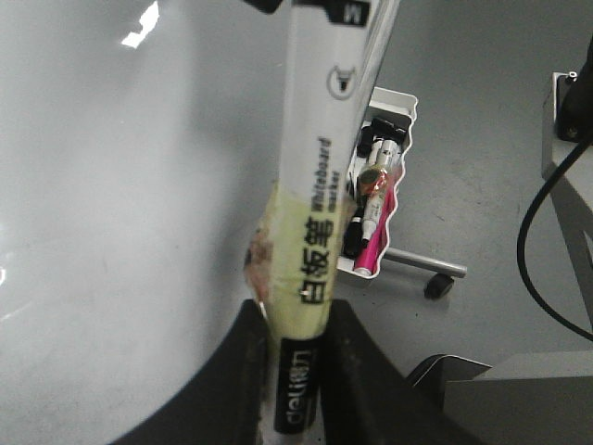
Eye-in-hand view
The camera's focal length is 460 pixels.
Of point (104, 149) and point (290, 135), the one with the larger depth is point (104, 149).
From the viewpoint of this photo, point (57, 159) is 6 inches away.
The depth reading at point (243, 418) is 3 inches.
